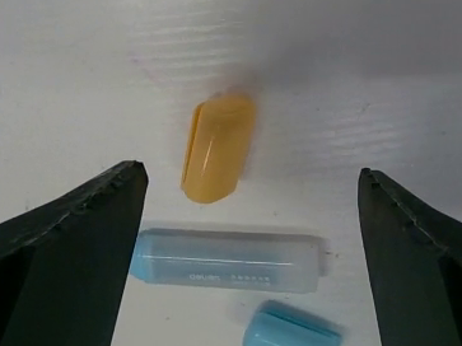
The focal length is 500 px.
Between the orange translucent highlighter and the light-blue cap at (281, 339), which is further from where the shot was taken?
The light-blue cap
How wide do my fingers need to spread to hold the orange translucent highlighter?
2.3 cm
How much length does the orange translucent highlighter have?
4.2 cm
